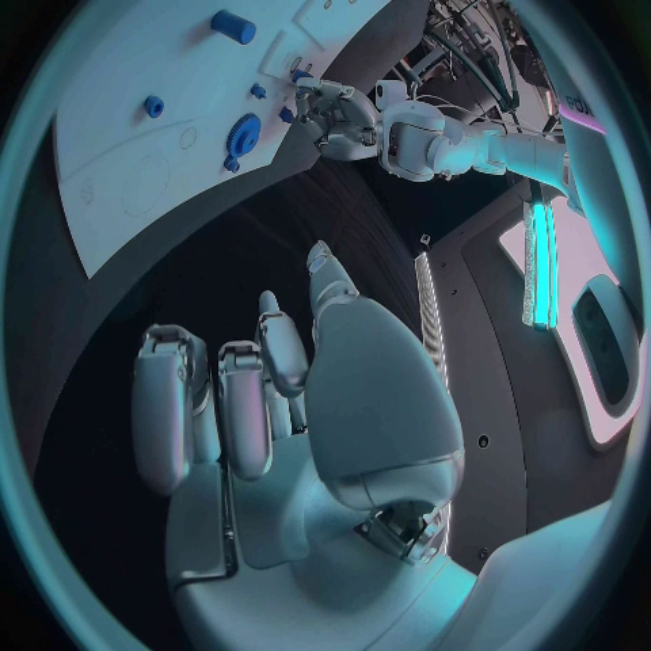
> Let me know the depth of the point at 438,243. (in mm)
2421 mm
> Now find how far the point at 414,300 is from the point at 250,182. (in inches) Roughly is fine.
83 in
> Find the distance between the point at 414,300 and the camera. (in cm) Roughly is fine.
203 cm
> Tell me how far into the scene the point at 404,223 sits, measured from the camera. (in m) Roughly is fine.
2.46 m
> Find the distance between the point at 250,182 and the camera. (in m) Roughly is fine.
0.36 m
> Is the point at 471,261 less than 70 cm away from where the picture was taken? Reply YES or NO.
NO
